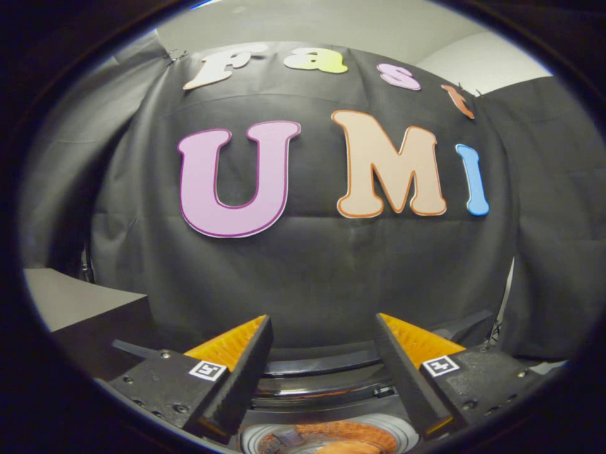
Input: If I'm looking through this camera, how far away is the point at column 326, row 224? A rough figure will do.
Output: 42 centimetres
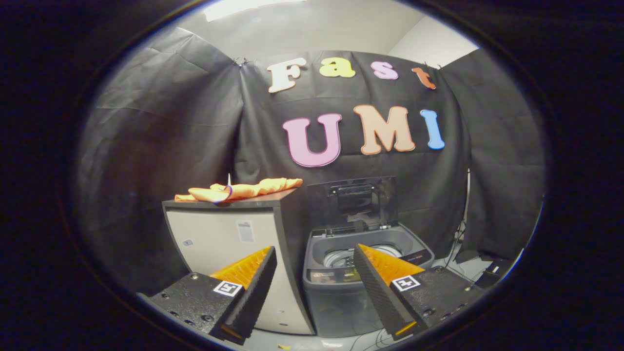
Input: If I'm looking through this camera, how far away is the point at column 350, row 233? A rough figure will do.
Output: 57 centimetres
